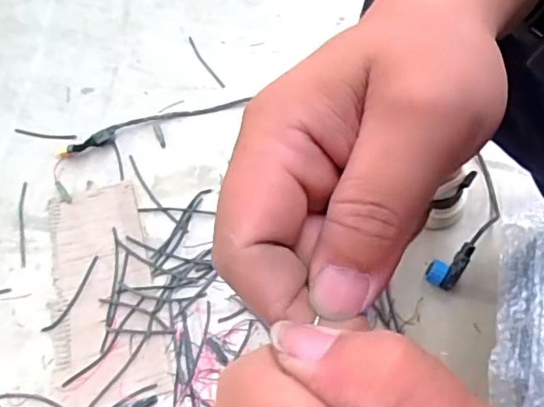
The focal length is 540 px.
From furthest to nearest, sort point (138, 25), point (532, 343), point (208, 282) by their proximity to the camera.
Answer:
1. point (138, 25)
2. point (208, 282)
3. point (532, 343)

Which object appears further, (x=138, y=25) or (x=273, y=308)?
(x=138, y=25)

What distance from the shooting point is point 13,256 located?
749 millimetres

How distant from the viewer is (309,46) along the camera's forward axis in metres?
0.885

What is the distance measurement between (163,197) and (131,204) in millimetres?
46

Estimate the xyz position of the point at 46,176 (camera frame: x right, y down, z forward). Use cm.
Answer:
(-33.0, -3.9, 79.2)

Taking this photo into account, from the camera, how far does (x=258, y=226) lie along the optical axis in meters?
0.142

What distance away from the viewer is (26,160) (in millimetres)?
810

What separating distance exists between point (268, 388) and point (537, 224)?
494 millimetres

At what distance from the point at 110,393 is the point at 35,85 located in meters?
0.499

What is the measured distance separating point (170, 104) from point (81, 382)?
421mm

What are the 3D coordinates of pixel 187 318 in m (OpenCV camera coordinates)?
(-0.111, 0.152, 0.712)

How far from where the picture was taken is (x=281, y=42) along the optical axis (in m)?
0.887

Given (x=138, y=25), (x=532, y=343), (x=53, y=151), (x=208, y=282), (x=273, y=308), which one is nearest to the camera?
(x=273, y=308)

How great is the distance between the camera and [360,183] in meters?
0.139

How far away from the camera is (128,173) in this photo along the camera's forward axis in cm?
79.2

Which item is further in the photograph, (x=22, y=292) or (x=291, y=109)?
(x=22, y=292)

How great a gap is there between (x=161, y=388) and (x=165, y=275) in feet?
0.472

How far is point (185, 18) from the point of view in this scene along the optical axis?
912mm

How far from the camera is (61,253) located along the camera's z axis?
0.746m

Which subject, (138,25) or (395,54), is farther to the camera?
(138,25)

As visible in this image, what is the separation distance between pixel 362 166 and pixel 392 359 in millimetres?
48

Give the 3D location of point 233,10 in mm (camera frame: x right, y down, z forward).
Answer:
(-66, -330, 919)
